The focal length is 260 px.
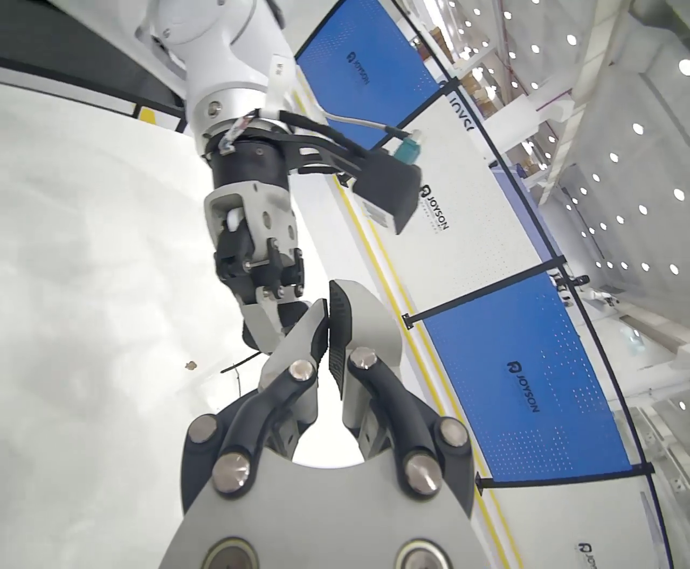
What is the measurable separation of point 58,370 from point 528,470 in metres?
2.529

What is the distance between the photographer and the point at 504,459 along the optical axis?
1.821 m

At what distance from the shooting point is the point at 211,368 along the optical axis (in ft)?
1.131

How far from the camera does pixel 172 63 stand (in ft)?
0.615

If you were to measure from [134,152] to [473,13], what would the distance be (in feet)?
18.773

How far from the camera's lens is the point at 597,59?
8.351ft

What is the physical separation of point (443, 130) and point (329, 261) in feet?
3.232

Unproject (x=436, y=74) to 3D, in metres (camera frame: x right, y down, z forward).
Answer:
(0.539, -1.120, 1.371)

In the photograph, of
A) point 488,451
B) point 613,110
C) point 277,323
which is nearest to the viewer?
point 277,323

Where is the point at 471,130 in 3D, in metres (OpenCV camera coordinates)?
(0.707, -0.792, 1.348)

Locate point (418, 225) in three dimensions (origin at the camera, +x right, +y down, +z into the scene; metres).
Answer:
(0.473, -0.318, 1.539)

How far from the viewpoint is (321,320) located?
0.356 feet

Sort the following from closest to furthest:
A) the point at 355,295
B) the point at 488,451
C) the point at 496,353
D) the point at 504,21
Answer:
the point at 355,295
the point at 496,353
the point at 488,451
the point at 504,21

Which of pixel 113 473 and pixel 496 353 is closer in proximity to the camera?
pixel 113 473

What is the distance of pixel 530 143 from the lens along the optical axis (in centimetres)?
411.5

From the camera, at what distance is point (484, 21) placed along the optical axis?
3.649m

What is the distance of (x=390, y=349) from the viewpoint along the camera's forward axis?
94mm

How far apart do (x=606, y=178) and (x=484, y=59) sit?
2.641m

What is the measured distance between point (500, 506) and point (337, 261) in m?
2.292

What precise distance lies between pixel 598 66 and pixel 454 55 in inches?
83.95

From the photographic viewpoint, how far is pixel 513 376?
161.5 centimetres

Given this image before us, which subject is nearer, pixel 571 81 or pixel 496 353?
pixel 496 353

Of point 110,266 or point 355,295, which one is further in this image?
point 110,266
